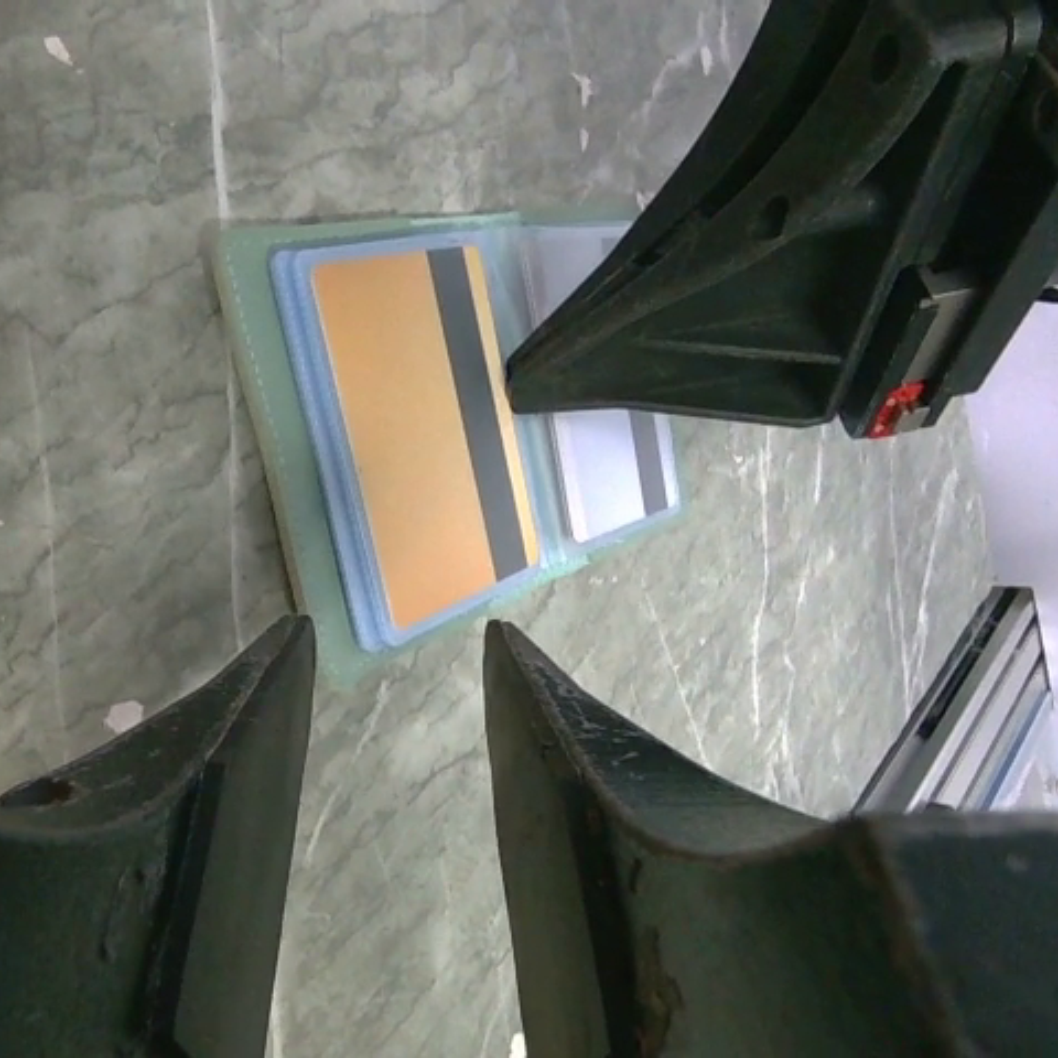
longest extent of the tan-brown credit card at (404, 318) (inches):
3.4
